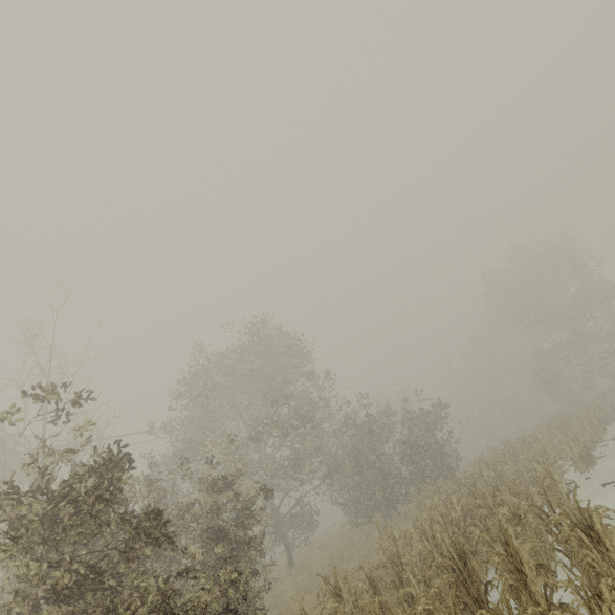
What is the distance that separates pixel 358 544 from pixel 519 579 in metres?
13.6

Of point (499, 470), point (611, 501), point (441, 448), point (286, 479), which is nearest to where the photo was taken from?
point (611, 501)

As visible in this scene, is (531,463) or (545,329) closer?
(531,463)

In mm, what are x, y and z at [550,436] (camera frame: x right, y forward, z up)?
(14846, 20166, -7940)

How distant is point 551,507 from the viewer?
6239 mm

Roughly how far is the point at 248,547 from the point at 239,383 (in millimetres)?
12492

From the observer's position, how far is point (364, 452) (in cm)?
1840

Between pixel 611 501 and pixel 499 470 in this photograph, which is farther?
pixel 499 470

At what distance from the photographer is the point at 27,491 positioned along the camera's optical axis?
5.24m

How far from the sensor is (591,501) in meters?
11.2

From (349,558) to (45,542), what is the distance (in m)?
13.7

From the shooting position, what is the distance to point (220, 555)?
8.84 meters

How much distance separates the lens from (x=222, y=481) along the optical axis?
31.5ft

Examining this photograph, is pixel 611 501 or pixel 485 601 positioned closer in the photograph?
pixel 485 601

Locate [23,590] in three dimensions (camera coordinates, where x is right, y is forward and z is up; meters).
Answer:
(-4.72, 5.44, -4.72)

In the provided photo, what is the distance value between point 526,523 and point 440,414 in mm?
14182

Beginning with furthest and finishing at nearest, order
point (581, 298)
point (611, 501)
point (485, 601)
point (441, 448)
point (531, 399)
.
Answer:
point (531, 399) → point (581, 298) → point (441, 448) → point (611, 501) → point (485, 601)

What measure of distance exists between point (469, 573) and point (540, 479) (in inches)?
308
